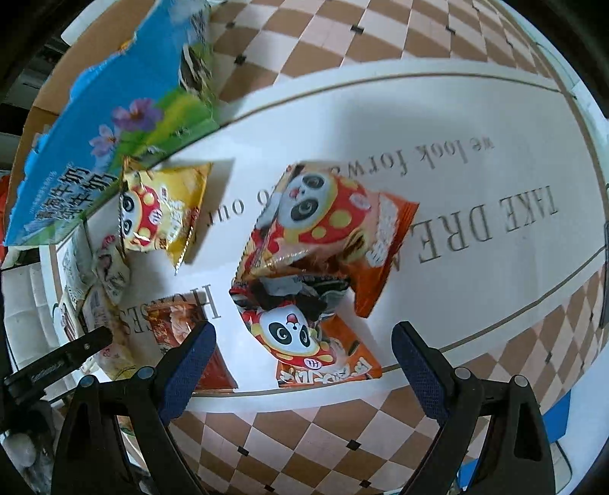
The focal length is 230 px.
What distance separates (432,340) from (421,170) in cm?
14.8

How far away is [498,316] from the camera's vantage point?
0.557ft

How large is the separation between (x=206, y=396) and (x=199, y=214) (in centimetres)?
20.3

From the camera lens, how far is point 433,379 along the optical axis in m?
0.065

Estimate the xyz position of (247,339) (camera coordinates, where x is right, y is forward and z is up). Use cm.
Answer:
(-5.3, 20.7, -7.8)

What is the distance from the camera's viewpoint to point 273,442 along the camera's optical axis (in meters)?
0.217

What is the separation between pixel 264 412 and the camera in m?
0.216

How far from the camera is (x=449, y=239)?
0.563 ft

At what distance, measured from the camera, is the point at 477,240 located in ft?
0.550

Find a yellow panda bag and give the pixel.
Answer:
(163,213)

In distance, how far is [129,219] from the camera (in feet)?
0.587

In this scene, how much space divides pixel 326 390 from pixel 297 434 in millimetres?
79

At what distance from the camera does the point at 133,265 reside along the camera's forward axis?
0.221m

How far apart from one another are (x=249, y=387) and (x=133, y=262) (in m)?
0.191

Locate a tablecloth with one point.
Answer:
(475, 125)

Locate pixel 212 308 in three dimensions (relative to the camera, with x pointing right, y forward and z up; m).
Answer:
(-0.088, 0.210, -0.049)
